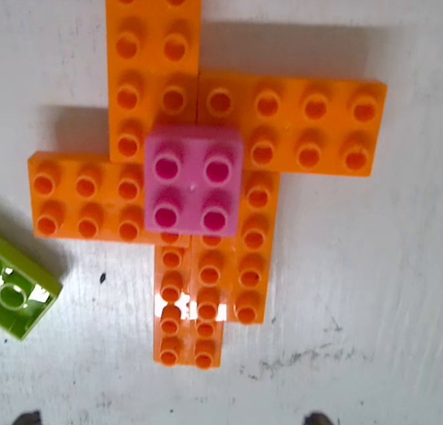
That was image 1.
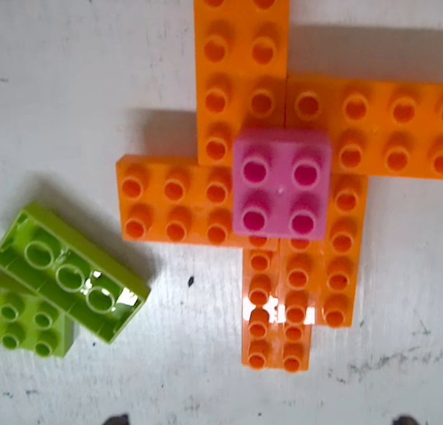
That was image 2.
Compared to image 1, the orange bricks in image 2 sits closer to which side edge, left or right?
right
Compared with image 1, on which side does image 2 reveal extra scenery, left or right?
left
